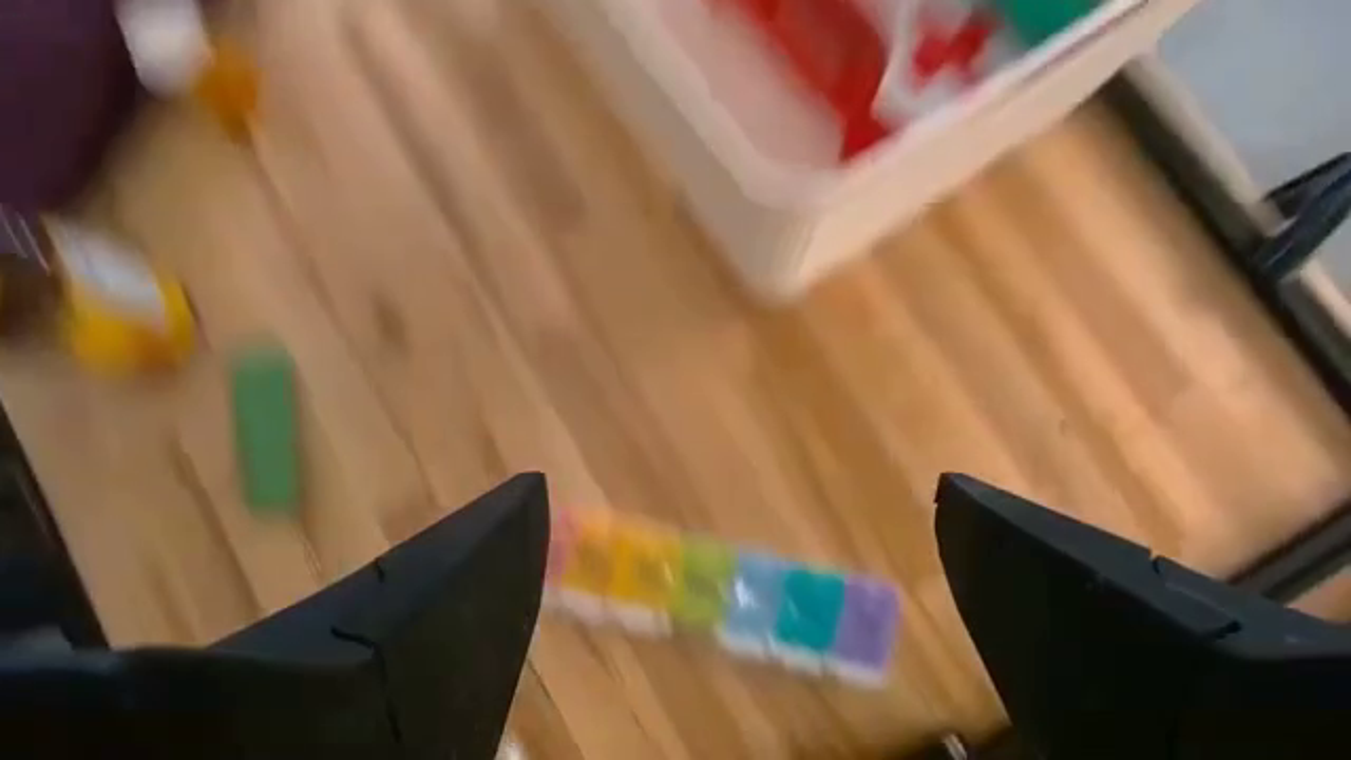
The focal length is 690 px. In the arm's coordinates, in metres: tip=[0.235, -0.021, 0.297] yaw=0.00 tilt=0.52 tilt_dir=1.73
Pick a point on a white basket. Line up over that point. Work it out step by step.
White basket: pixel (794, 212)
Spot straight below the gripper: (757, 486)
Offset right in the picture ≈ 0.014 m
Offset up in the picture ≈ 0.097 m
Picture right, in the arm's axes = (cos(yaw), sin(yaw)) = (cos(0.00), sin(0.00)) = (1.000, 0.000)
Picture up, in the arm's axes = (-sin(yaw), cos(yaw)) = (0.000, 1.000)
Move = offset right * picture right + offset up * picture up = 0.014 * (1.000, 0.000) + 0.097 * (0.000, 1.000) = (0.014, 0.097) m
Goal = tip + move = (0.235, -0.021) + (0.014, 0.097) = (0.249, 0.076) m
Distance to move = sqrt(0.014^2 + 0.097^2) = 0.098 m
Lined up before moving (within 0.02 m)? 0.098 >= 0.02, so no
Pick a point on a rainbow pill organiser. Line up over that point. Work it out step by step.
Rainbow pill organiser: pixel (649, 579)
Spot straight below the gripper: (757, 486)
Offset right in the picture ≈ -0.067 m
Offset up in the picture ≈ -0.055 m
Picture right, in the arm's axes = (cos(yaw), sin(yaw)) = (cos(0.00), sin(0.00)) = (1.000, 0.000)
Picture up, in the arm's axes = (-sin(yaw), cos(yaw)) = (0.000, 1.000)
Move = offset right * picture right + offset up * picture up = -0.067 * (1.000, 0.000) + (-0.055) * (0.000, 1.000) = (-0.067, -0.055) m
Goal = tip + move = (0.235, -0.021) + (-0.067, -0.055) = (0.168, -0.076) m
Distance to move = sqrt((-0.067)^2 + (-0.055)^2) = 0.087 m
Lined up before moving (within 0.02 m)? 0.087 >= 0.02, so no
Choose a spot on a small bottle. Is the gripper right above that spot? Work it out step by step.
Small bottle: pixel (81, 286)
Spot straight below the gripper: (757, 486)
Offset right in the picture ≈ -0.371 m
Offset up in the picture ≈ 0.110 m
Picture right, in the arm's axes = (cos(yaw), sin(yaw)) = (cos(0.00), sin(0.00)) = (1.000, 0.000)
Picture up, in the arm's axes = (-sin(yaw), cos(yaw)) = (0.000, 1.000)
Move = offset right * picture right + offset up * picture up = -0.371 * (1.000, 0.000) + 0.110 * (0.000, 1.000) = (-0.371, 0.110) m
Goal = tip + move = (0.235, -0.021) + (-0.371, 0.110) = (-0.136, 0.089) m
Distance to move = sqrt((-0.371)^2 + 0.110^2) = 0.387 m
Lined up (within 0.02 m)? 0.387 >= 0.02, so no
